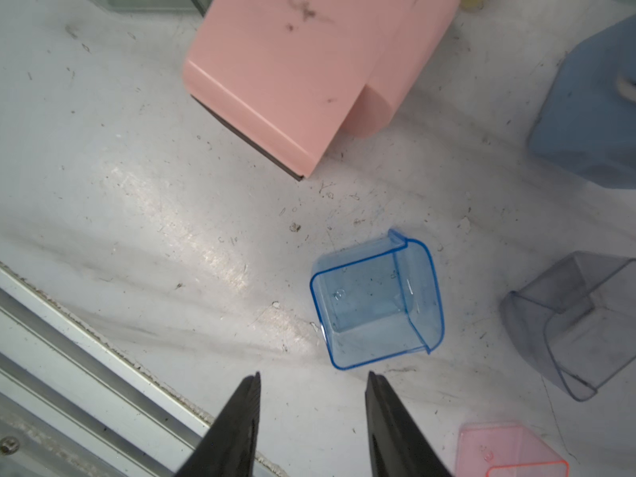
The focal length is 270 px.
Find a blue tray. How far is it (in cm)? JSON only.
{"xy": [377, 301], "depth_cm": 15.5}
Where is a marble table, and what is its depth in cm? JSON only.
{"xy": [150, 215], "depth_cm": 13.6}
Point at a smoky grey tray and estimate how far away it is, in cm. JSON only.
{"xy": [587, 326], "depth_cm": 16.6}
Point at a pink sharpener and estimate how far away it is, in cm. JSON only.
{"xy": [294, 78], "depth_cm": 8.0}
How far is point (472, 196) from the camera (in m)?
0.148
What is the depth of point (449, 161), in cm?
14.3
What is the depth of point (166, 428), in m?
0.159
